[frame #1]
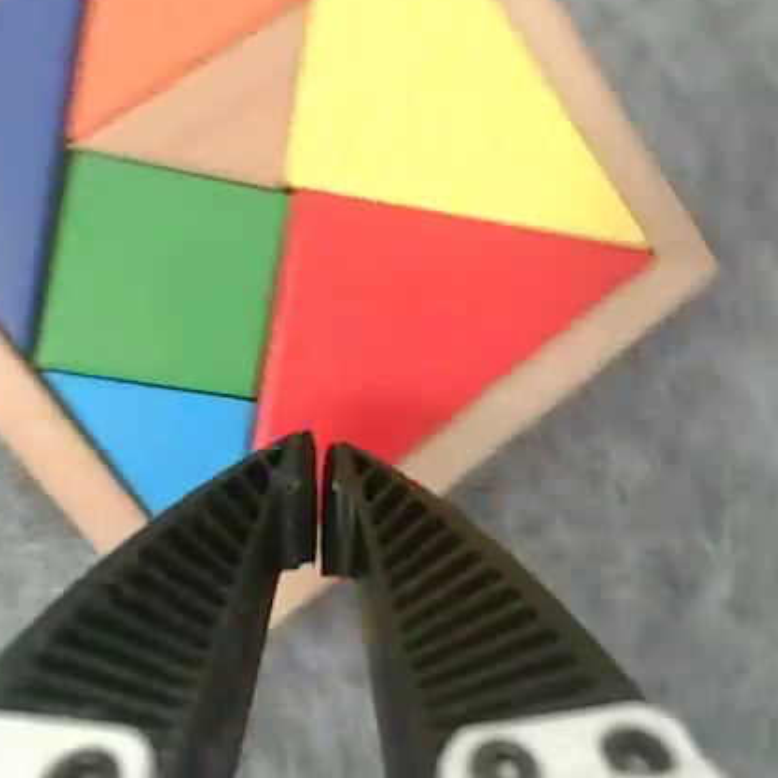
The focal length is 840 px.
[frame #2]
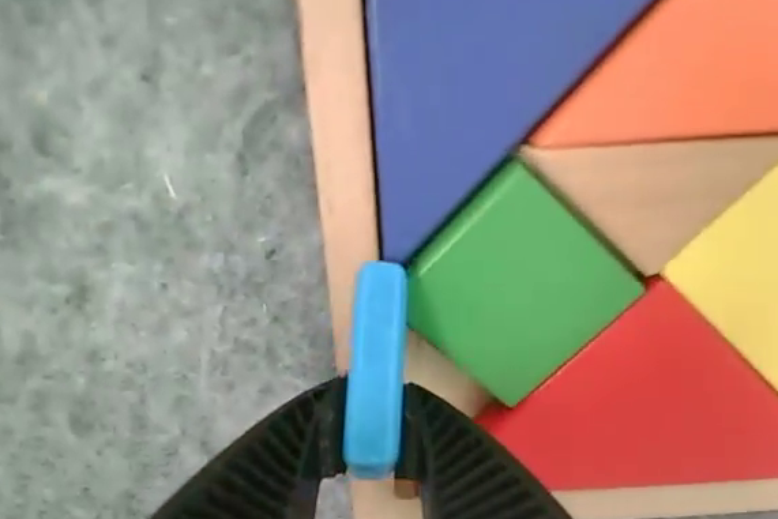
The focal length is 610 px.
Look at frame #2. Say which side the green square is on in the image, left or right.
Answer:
Right.
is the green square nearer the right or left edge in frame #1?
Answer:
Left.
